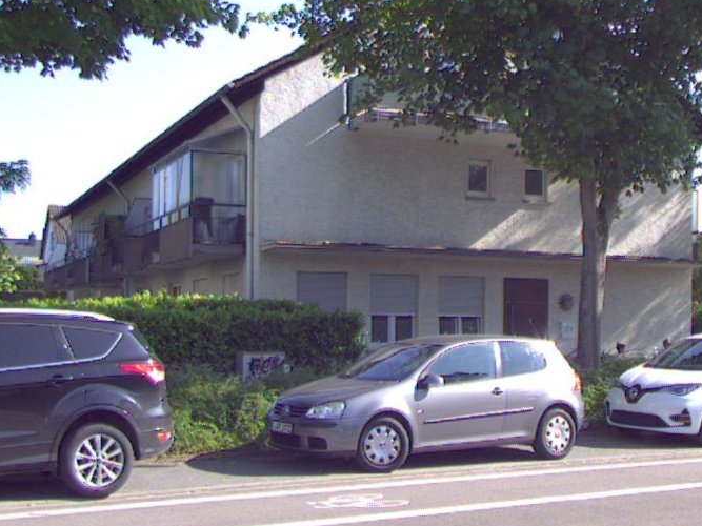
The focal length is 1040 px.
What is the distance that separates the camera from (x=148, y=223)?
2716cm

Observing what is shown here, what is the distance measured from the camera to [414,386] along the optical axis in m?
11.7

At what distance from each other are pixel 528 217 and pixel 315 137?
19.4 ft

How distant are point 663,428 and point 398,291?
9.72 meters

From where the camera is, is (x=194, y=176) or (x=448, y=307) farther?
(x=194, y=176)

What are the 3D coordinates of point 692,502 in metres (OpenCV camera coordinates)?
(2.83, 1.92, 8.56)

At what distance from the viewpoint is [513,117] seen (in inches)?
626

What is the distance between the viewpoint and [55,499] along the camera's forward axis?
924 cm

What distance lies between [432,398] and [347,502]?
3.18 m

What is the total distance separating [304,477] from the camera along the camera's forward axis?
1070 cm

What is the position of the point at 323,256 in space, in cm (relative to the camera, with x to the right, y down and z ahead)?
(-62, -14, 2367)

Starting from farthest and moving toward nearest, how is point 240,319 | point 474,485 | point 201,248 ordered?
1. point 201,248
2. point 240,319
3. point 474,485

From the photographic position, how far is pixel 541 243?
26.0 metres

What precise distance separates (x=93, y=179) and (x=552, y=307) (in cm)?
1986

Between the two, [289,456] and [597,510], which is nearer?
[597,510]

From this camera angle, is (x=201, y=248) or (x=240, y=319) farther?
(x=201, y=248)

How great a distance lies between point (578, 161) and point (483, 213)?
9336 millimetres

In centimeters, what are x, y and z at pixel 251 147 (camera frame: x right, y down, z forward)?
(-226, -248, 2342)

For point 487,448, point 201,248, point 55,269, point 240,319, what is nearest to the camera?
point 487,448

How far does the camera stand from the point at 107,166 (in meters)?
35.5

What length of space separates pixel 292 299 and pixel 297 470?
8970 millimetres

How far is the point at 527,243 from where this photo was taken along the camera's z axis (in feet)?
84.8

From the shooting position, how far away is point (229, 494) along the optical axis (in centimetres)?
927
